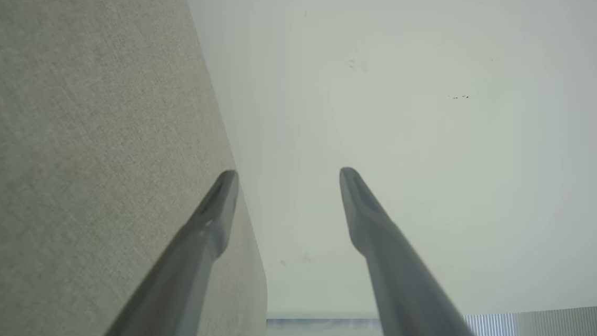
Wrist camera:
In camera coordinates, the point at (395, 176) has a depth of 73 centimetres.
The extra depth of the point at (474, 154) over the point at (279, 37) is 17 centimetres.
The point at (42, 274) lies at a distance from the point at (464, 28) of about 69 centimetres.
